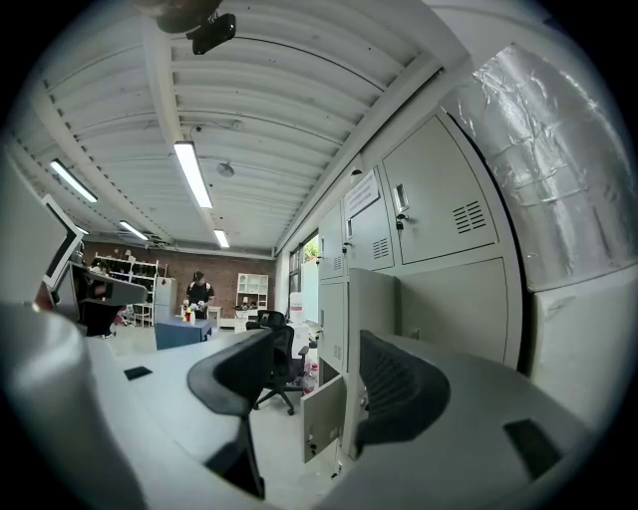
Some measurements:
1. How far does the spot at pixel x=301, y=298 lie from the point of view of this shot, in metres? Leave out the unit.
2.140
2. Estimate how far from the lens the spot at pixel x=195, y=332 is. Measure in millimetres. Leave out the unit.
1635
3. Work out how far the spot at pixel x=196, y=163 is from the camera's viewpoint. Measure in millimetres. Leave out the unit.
1139
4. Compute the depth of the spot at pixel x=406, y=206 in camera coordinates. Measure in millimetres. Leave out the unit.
414
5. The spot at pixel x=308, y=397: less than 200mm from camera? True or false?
false
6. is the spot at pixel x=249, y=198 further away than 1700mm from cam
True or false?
true
